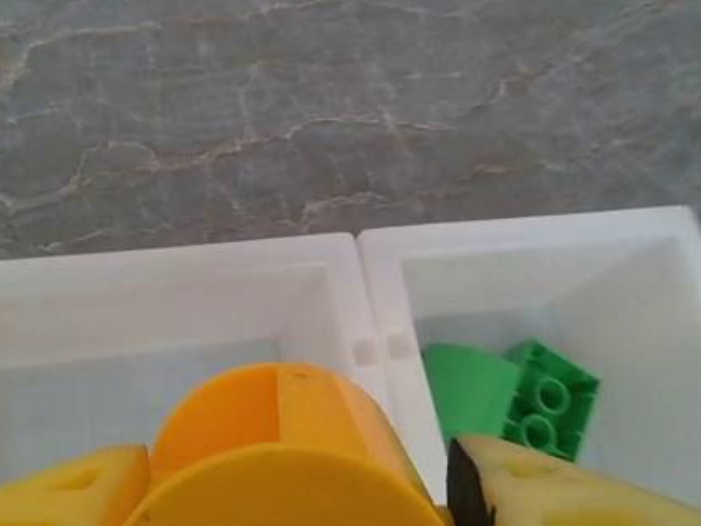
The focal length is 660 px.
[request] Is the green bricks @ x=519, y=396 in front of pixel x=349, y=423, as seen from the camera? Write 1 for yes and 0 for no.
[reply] 0
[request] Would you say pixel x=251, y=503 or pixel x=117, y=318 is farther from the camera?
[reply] pixel x=117, y=318
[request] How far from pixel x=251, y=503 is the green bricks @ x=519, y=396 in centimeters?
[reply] 19.3 cm
